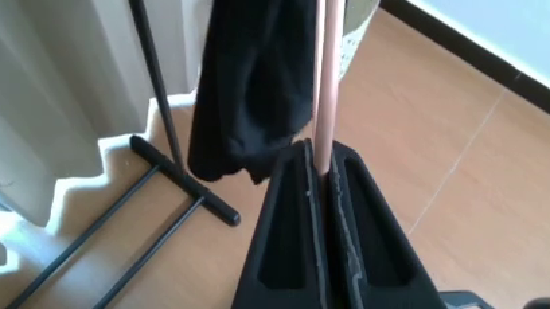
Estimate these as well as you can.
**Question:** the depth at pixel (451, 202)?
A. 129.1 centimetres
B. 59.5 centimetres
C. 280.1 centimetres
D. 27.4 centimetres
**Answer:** A

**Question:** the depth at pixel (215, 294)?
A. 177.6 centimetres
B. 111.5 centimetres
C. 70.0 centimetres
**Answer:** B

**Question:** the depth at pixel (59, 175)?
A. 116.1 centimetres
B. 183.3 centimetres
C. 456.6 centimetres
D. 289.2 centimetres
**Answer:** A

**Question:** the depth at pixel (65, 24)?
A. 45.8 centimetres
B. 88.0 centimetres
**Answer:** B

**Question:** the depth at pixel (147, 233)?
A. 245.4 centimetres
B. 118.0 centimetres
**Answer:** B

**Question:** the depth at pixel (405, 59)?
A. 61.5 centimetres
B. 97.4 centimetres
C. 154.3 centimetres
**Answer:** C

